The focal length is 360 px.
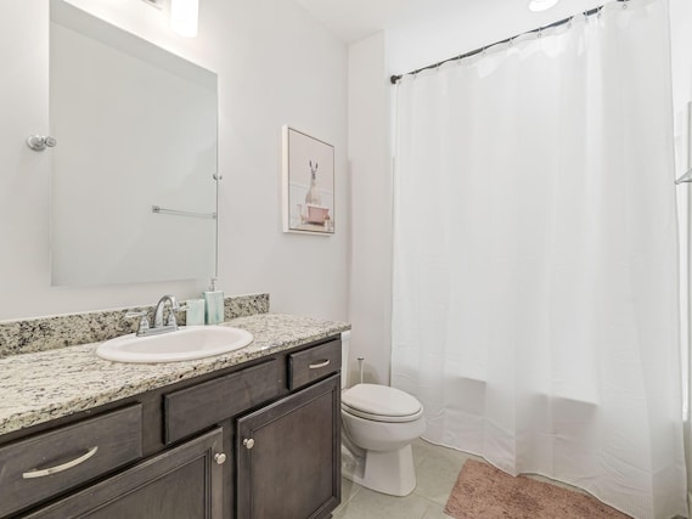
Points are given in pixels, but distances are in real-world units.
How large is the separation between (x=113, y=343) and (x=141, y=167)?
650 millimetres

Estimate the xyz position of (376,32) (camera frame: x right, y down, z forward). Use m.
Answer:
(0.19, -1.44, 2.28)

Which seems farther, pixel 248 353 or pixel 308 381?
pixel 308 381

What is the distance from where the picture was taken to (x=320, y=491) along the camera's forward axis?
4.55 feet

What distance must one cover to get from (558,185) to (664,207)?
411 millimetres

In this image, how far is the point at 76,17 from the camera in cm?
113

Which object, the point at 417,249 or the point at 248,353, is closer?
the point at 248,353

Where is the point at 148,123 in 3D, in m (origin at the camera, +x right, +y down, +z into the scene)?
(-0.76, -0.52, 1.33)

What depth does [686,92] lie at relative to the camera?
1.82m

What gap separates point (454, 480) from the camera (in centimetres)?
182

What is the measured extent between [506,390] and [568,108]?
145cm

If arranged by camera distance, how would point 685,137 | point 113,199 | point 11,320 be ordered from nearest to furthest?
point 11,320 < point 113,199 < point 685,137

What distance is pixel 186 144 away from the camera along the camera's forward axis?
4.74ft

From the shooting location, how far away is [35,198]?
1056 mm

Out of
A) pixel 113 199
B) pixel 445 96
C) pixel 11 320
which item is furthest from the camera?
pixel 445 96

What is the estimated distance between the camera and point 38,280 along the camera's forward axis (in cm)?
106

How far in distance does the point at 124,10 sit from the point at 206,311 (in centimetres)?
116

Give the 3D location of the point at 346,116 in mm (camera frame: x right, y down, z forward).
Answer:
(-5, -965, 2403)

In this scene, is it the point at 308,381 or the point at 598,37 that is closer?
the point at 308,381

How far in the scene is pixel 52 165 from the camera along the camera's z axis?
3.56 feet

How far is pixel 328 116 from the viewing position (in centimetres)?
224

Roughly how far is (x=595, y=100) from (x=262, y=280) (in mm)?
1828

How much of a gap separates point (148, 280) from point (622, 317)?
204 centimetres
